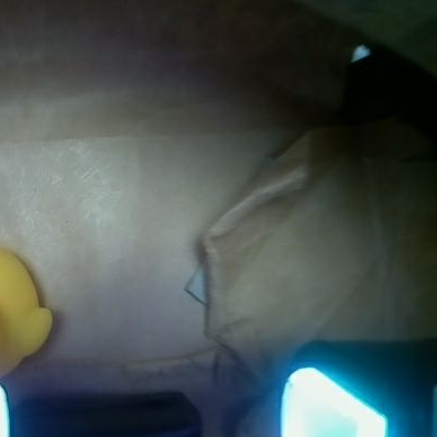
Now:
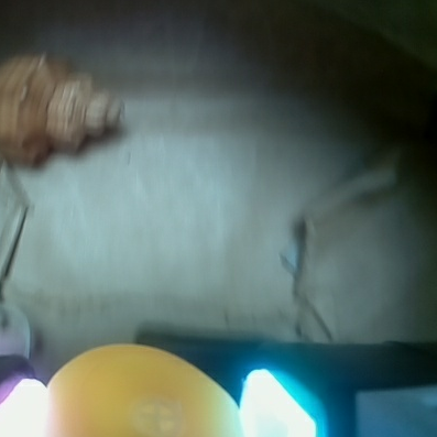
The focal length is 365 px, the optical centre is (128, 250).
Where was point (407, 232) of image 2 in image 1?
[333, 237]
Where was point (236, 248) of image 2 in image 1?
[127, 284]
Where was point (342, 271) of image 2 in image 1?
[261, 295]
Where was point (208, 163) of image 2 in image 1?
[79, 178]
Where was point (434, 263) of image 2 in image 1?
[368, 270]
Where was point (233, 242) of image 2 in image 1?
[123, 277]
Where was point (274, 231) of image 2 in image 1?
[173, 256]
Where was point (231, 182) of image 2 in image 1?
[112, 199]
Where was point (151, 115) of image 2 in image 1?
out of view
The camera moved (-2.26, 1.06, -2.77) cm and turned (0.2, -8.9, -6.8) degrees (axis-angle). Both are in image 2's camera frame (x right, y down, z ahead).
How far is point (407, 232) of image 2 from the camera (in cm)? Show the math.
Same point in image 1: (333, 237)
Lens distortion: too large to triangulate
Estimated depth ≈ 11.7 cm
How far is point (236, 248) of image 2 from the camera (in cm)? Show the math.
Same point in image 1: (127, 284)
Lens distortion: small
Corrected for the turn = (127, 284) rotated by (-0.2, 8.9, 6.8) degrees = (180, 289)
Parallax in x = 180 - 236 = -56 px
Pixels from centre = 180 - 128 = 52 px
Depth = (focal length * move right - pixels from centre * move ahead) / parallax = (365 * (-2.26) - 52 * (-2.77)) / (-56) = (-824.9 - (-144.04)) / (-56) = -680.86 / (-56) = 12.2 cm
